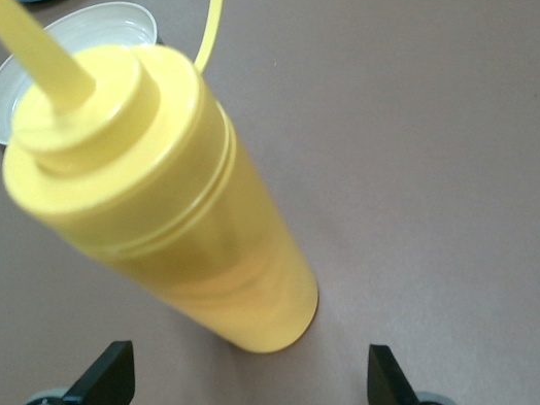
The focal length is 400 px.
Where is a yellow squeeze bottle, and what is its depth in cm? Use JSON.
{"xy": [126, 156], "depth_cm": 9.6}
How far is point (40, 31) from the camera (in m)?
0.087
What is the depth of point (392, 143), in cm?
27.6
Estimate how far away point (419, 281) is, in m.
0.225
